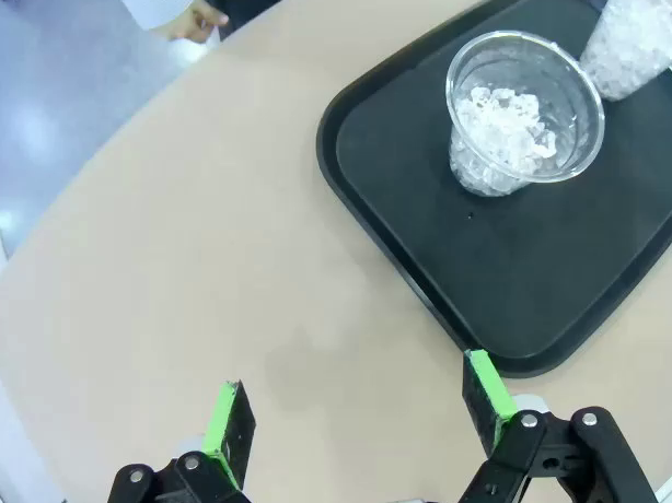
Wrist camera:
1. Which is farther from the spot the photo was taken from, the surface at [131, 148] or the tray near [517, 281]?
the surface at [131, 148]
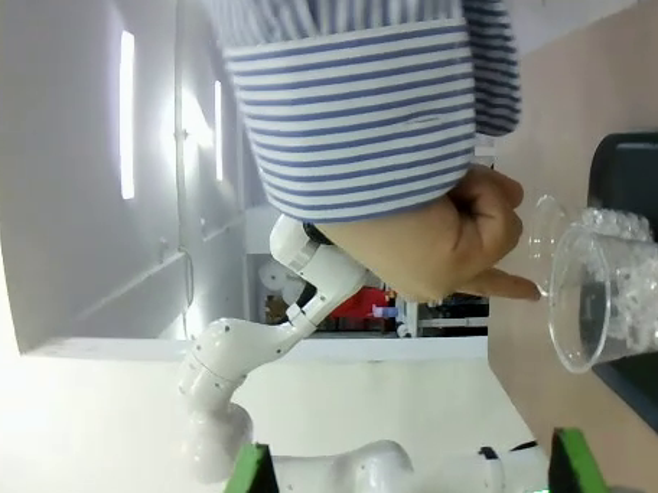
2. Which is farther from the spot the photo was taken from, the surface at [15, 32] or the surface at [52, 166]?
the surface at [52, 166]
